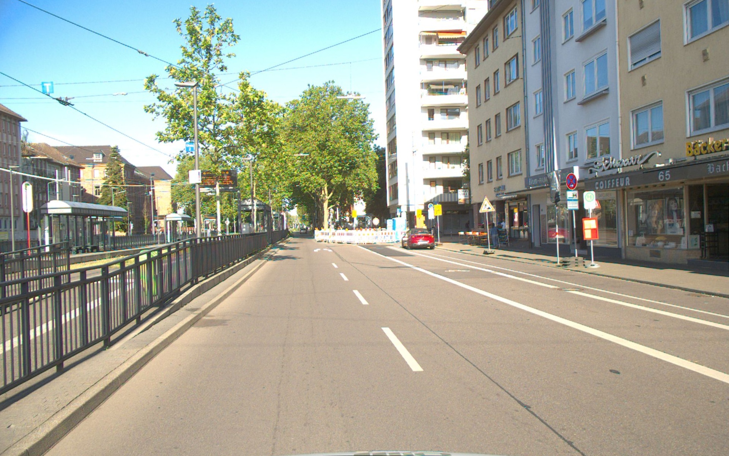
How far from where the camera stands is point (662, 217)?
22.5m

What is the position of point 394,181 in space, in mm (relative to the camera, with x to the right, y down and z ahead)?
(3050, -5280, 78761)

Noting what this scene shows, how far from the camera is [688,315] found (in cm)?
1086

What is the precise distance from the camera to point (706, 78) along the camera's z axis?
19.5 m

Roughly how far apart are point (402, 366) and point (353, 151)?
236 feet

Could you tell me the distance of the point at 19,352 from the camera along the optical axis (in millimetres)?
5257

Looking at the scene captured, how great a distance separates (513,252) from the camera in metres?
33.1

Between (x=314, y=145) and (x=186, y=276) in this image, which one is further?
(x=314, y=145)

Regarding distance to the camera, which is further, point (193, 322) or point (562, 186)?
point (562, 186)

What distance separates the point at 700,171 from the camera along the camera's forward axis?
17715 mm

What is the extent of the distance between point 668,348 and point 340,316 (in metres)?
5.34

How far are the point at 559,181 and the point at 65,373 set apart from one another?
24.8 m

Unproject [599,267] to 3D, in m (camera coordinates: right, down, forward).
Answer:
(8.13, 1.46, 21.75)

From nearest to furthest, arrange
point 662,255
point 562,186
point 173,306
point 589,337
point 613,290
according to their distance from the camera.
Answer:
point 589,337
point 173,306
point 613,290
point 662,255
point 562,186

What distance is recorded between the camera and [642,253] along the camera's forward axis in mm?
23574

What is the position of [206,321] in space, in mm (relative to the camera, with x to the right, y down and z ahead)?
(-2737, 1549, 10229)

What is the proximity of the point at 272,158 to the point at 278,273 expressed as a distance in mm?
13794

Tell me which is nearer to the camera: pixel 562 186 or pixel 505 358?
pixel 505 358

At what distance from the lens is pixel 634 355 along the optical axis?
743cm

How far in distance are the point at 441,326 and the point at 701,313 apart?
505 cm

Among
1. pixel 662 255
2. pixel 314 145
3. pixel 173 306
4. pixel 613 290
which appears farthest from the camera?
pixel 314 145

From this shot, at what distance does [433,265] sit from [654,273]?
9.16 metres

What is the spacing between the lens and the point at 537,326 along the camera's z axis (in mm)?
9688
